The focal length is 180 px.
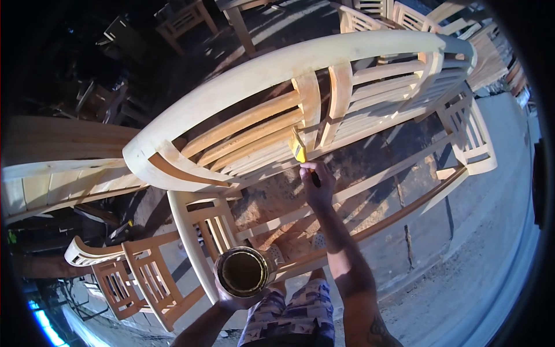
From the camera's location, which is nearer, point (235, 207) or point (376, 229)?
point (376, 229)

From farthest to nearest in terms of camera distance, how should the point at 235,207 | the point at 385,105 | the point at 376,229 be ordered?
the point at 235,207 > the point at 376,229 > the point at 385,105

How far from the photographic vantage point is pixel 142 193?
1614 millimetres

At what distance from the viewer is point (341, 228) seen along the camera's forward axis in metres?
0.396

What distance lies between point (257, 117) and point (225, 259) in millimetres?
313

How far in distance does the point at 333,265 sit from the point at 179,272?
1547mm

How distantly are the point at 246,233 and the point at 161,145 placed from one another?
619 mm

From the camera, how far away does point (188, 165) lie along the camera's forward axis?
449mm

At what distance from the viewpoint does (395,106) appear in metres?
0.607

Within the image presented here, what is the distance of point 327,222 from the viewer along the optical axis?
403 mm

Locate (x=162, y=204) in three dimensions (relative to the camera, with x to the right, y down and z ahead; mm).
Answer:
(-1098, 211, 1507)

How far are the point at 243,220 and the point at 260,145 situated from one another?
878 millimetres

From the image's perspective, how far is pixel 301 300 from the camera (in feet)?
2.128

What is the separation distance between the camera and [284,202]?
4.220 feet

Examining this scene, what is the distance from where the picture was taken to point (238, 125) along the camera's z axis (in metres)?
0.389

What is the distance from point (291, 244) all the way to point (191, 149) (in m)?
1.037

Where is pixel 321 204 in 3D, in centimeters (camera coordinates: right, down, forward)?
(11.1, 5.1, 40.7)

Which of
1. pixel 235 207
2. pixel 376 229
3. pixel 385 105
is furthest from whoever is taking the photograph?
pixel 235 207

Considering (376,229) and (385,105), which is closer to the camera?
(385,105)

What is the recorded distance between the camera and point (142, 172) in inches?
15.75

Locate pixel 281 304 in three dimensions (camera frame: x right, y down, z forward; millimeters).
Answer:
(38, 576, 702)

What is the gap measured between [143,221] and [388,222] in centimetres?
216.8
